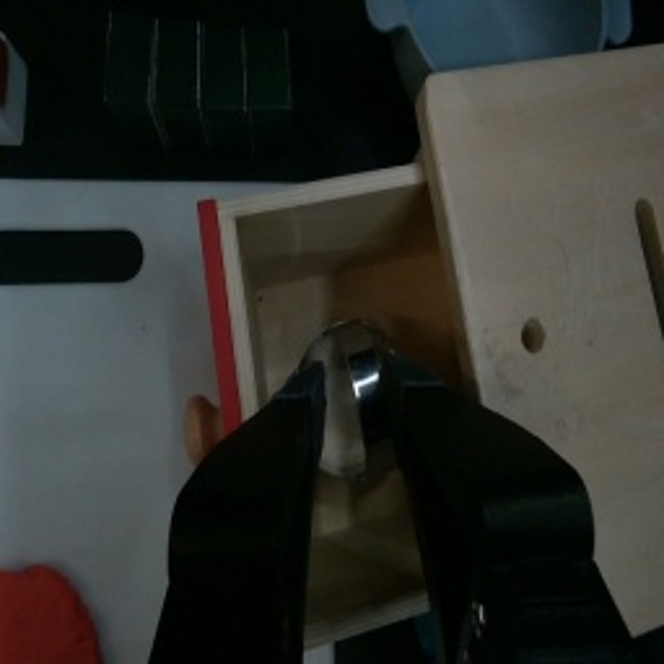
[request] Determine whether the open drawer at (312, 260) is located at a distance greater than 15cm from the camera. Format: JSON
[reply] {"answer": true}
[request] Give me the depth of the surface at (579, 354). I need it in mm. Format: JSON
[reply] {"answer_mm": 135}
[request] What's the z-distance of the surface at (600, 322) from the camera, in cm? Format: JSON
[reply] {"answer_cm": 14}
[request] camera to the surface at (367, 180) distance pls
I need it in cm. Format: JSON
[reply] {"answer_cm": 14}
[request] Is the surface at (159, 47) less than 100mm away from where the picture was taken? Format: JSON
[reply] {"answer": false}
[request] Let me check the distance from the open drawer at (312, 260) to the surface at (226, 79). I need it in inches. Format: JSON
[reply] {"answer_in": 3}
